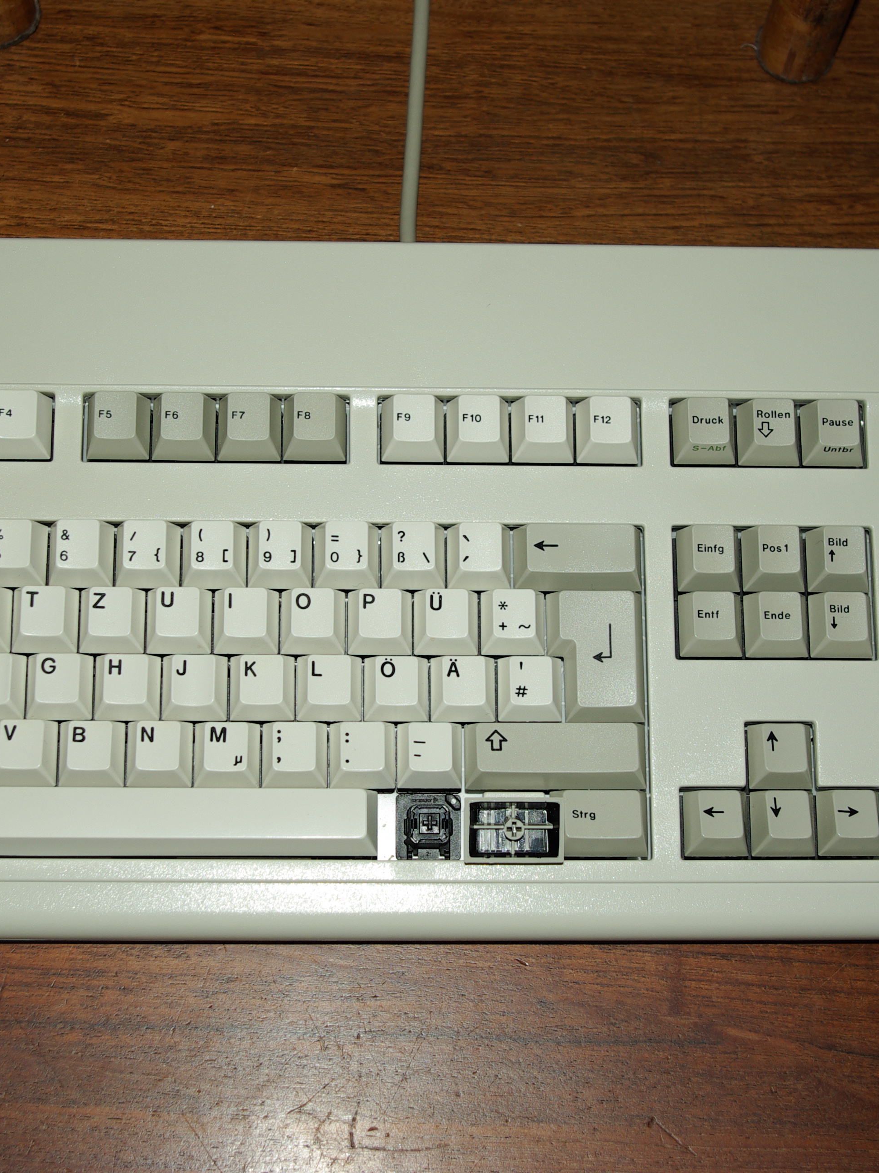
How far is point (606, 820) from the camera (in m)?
0.57
